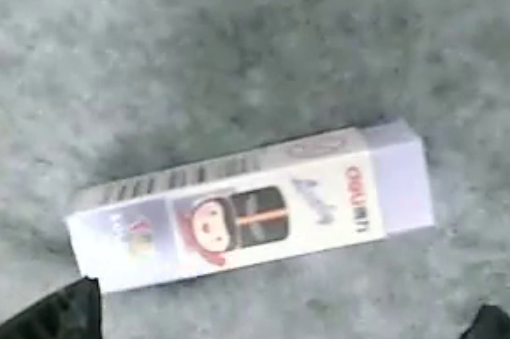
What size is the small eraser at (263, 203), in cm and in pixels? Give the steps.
Physical size ≈ 6.5 cm
Endpoints: (72, 242), (426, 171)
Apparent size = √((426 - 72)² + (242 - 171)²) = 361 px
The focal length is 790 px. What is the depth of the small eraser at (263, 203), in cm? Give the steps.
Distance = focal length · physical size / apparent size = 790 · 6.5 / 361 = 14.2 cm
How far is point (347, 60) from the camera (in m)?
0.142
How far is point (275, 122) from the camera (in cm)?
14.7
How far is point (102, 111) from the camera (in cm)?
14.8
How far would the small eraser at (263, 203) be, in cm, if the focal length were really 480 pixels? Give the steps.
Distance = focal length · physical size / apparent size = 480 · 6.5 / 361 = 8.6 cm
